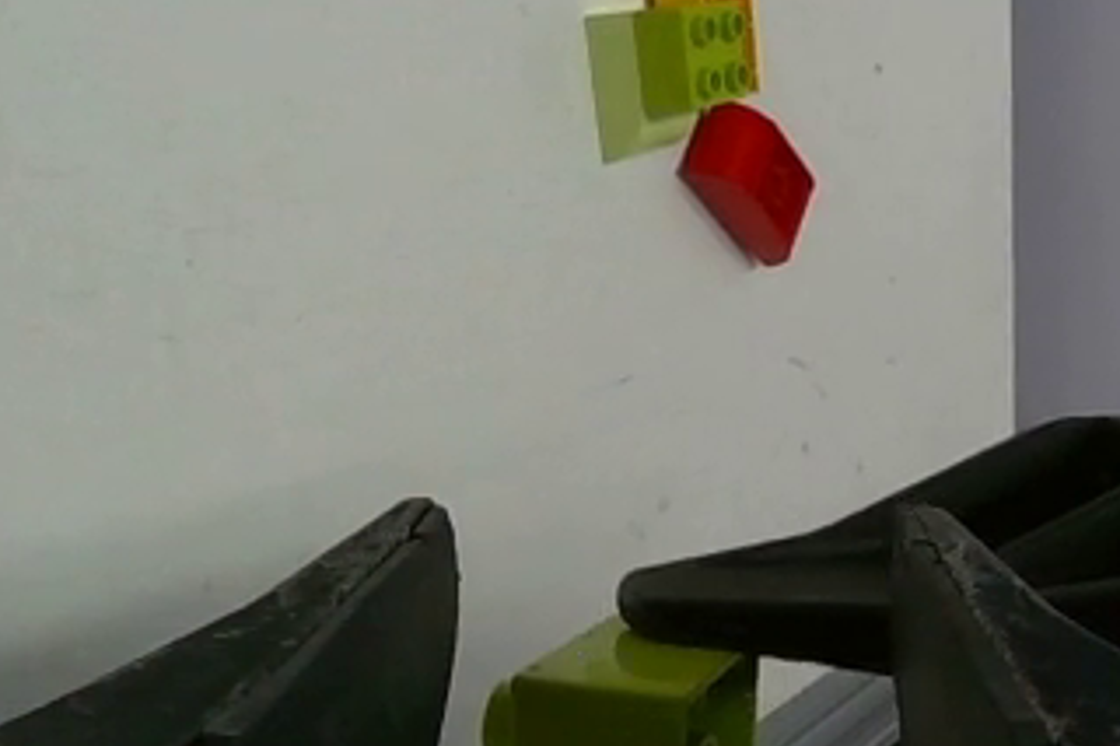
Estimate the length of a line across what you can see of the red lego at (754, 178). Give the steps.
Physical size ≈ 4.0 cm
Endpoints: (713, 215), (792, 146)
Apparent size = √((792 − 713)² + (215 − 146)²) = 105 px
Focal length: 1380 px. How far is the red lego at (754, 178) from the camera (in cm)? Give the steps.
Depth = focal length × physical size ÷ apparent size = 1380 × 4.0 ÷ 105 = 52.6 cm
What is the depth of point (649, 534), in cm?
49.0
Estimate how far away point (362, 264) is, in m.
0.370
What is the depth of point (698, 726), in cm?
14.6
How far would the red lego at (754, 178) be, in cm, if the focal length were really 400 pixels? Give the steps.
Depth = focal length × physical size ÷ apparent size = 400 × 4.0 ÷ 105 = 15.2 cm
